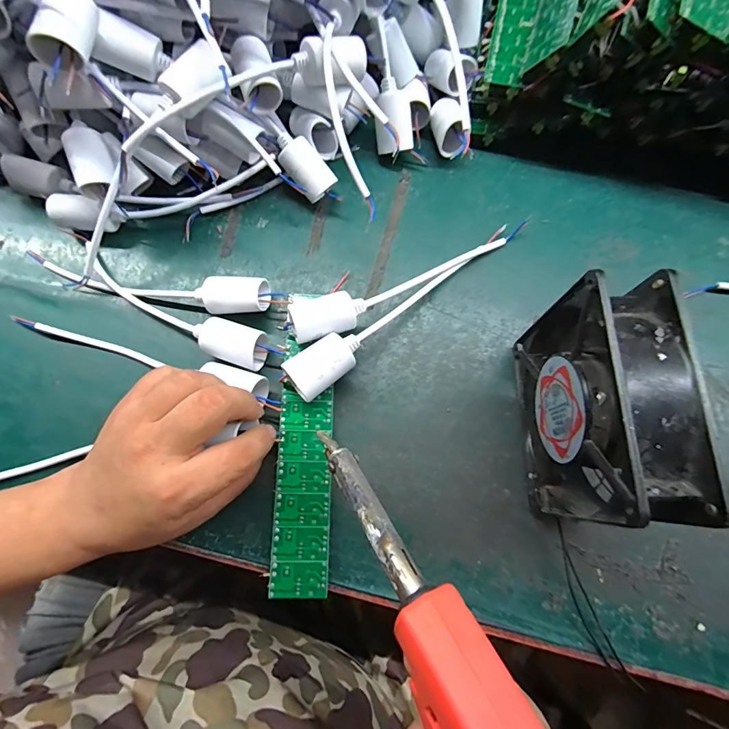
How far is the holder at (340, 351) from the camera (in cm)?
30.0
